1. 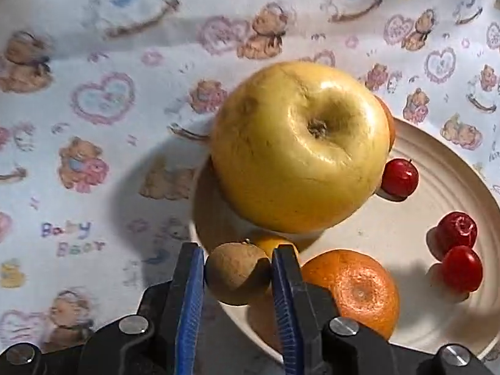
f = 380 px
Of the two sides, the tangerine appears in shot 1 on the right.
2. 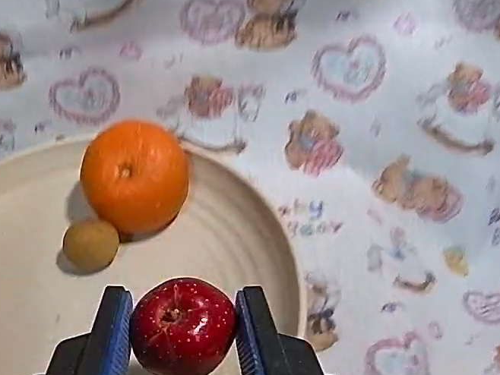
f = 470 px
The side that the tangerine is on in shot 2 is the left.
